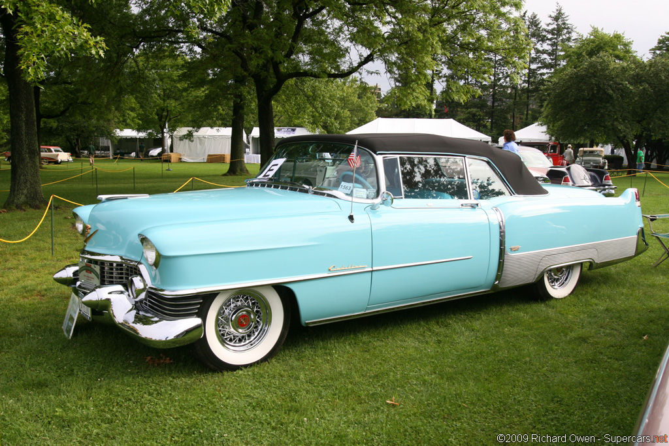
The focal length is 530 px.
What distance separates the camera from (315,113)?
18219 millimetres

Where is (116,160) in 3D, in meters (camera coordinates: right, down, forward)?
(-17.07, -4.91, 41.16)

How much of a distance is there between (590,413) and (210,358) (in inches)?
91.4

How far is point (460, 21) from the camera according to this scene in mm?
13977

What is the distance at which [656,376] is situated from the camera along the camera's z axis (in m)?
1.94

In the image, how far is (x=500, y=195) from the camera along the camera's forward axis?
15.8ft

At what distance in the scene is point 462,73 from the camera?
1449cm

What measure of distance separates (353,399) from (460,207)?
76.9 inches

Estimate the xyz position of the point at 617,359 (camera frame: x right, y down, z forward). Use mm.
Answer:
(2045, 988, 3803)

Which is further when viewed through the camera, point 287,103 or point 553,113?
point 553,113

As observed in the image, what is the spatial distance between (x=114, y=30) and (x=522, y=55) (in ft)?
34.7

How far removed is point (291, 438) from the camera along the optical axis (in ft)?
9.10

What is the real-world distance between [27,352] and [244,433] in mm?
1971

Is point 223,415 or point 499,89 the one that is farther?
point 499,89

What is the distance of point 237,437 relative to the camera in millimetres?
2785

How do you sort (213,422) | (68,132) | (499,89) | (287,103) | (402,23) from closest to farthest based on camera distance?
(213,422) → (402,23) → (287,103) → (68,132) → (499,89)

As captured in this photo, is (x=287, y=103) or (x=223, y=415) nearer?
(x=223, y=415)

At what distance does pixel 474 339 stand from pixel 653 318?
1.76 metres

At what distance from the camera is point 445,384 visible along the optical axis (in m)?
3.38

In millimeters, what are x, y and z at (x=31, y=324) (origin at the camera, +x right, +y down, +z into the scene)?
(-2508, 844, 4352)

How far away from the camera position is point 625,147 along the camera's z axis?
3023 cm

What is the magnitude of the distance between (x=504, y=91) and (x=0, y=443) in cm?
6451

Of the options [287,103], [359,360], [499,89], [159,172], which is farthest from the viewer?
[499,89]
